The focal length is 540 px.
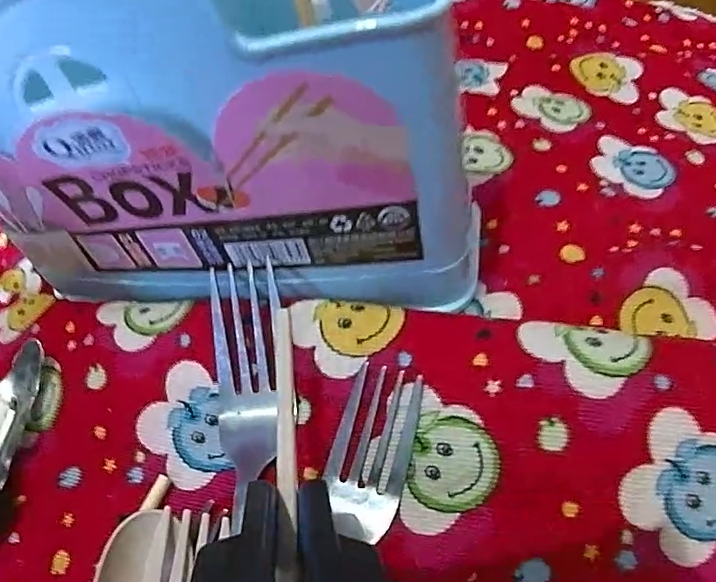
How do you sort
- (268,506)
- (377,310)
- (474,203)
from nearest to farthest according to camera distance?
(268,506) < (377,310) < (474,203)

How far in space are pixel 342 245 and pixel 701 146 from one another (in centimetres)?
18.0

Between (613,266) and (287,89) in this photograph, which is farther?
(613,266)

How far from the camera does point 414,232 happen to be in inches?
6.06

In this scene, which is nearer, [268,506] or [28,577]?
[268,506]

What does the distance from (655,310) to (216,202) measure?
0.470 ft

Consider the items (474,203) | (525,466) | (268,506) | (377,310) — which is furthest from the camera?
(474,203)

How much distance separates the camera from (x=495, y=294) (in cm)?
18.2

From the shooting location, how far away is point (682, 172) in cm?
20.0

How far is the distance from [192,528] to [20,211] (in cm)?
12.7

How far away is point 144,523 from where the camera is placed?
0.133m

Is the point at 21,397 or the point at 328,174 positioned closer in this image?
the point at 328,174

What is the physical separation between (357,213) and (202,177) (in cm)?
4.3

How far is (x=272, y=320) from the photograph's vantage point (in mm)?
170

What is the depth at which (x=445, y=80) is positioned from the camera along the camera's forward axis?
0.120 meters

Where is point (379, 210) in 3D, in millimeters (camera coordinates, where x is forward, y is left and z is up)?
(147, -6, 22)

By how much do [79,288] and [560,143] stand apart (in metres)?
0.218

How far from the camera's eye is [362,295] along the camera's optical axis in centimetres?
17.4

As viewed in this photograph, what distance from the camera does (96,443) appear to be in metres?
0.158

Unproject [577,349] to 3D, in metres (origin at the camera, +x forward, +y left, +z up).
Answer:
(0.141, -0.062, -0.015)

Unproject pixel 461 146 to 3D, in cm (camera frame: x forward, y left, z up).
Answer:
(14.2, -2.9, 4.0)

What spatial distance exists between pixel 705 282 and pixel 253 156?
6.09 inches

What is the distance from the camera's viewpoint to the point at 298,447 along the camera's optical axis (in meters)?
0.151
